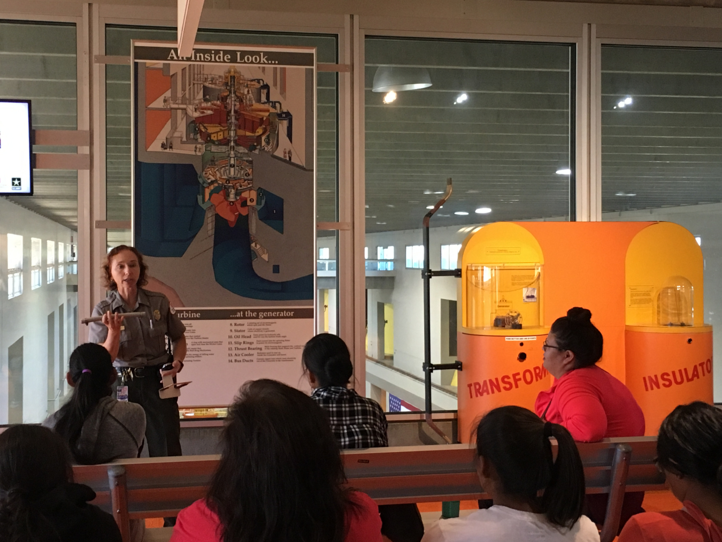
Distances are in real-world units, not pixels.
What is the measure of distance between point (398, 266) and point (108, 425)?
2.99 m

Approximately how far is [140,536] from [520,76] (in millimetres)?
4100

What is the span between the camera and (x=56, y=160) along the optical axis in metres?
4.31

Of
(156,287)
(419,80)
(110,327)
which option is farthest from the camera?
(419,80)

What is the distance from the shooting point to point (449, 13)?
4.67m

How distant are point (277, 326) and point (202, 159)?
119cm

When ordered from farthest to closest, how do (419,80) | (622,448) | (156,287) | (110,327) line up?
1. (419,80)
2. (156,287)
3. (110,327)
4. (622,448)

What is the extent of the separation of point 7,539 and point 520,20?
4.62 meters

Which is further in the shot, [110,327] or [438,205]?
[438,205]

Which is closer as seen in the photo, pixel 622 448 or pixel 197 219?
pixel 622 448

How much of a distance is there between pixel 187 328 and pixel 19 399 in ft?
4.55

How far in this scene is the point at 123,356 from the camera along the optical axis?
3.26 meters

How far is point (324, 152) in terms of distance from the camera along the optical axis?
470cm

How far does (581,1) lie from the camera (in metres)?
4.79

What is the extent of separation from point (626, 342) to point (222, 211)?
280 centimetres

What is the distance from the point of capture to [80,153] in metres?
4.34

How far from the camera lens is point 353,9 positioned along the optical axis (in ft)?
15.0

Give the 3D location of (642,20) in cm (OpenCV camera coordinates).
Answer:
(213, -190, 484)

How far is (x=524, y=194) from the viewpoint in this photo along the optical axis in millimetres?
4934

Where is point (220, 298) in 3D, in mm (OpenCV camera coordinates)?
(-907, 180, 4129)

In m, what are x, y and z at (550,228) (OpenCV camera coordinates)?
(1.25, -0.28, 4.20)

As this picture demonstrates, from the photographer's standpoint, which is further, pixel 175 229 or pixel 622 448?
pixel 175 229

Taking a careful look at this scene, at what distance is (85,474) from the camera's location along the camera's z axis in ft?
6.34
